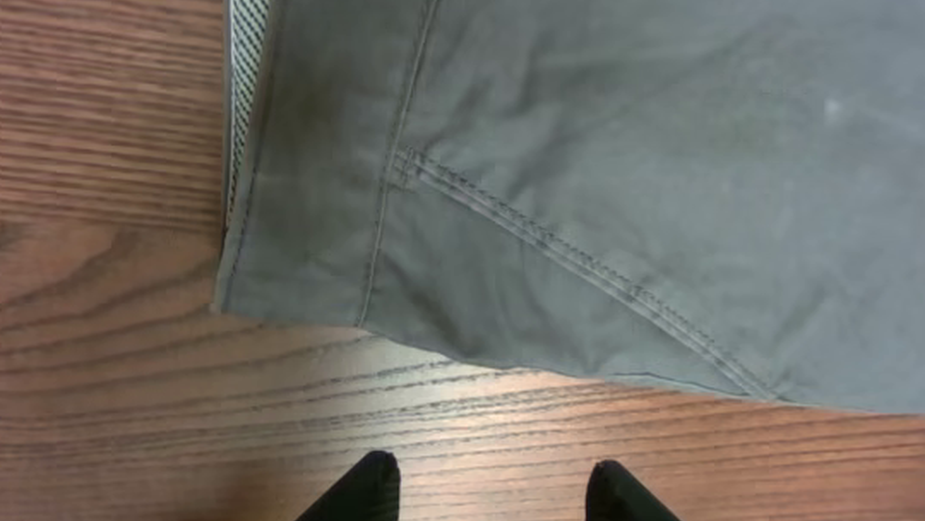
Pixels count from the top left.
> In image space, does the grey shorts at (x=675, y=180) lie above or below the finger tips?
In the picture, the grey shorts at (x=675, y=180) is above the finger tips.
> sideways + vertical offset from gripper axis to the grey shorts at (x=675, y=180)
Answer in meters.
The gripper should go 0.057 meters right and 0.025 meters up.
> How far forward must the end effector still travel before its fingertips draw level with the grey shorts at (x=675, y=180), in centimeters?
The grey shorts at (x=675, y=180): 10.1 centimeters.
